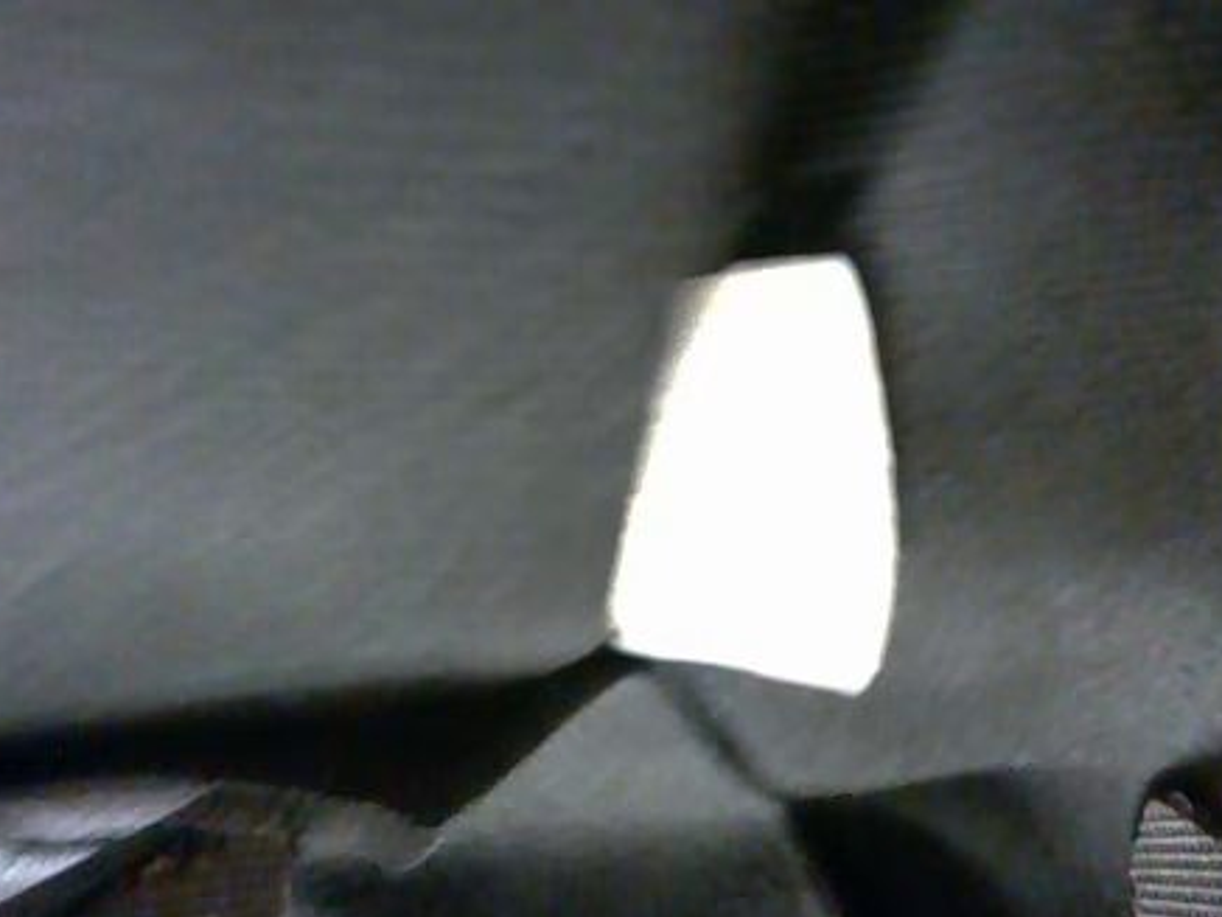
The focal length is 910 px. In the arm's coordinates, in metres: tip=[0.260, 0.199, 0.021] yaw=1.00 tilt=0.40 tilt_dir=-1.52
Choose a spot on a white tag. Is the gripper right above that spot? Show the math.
White tag: at (758, 556)
Spot straight below the gripper: (764, 690)
Error right in the image ≈ -0.003 m
Error up in the image ≈ 0.019 m
Image right, in the arm's axes = (cos(yaw), sin(yaw)) = (cos(1.00), sin(1.00)) = (0.540, 0.841)
Image up, in the arm's axes = (-sin(yaw), cos(yaw)) = (-0.841, 0.540)
Move = error right × image right + error up × image up = -0.003 × (0.540, 0.841) + 0.019 × (-0.841, 0.540) = (-0.018, 0.008) m
Goal = tip + move = (0.260, 0.199) + (-0.018, 0.008) = (0.242, 0.207) m
Distance to move = √((-0.018)² + 0.008²) = 0.01970 m
Lined up (within 0.02 m)? 0.01970 < 0.02, so yes
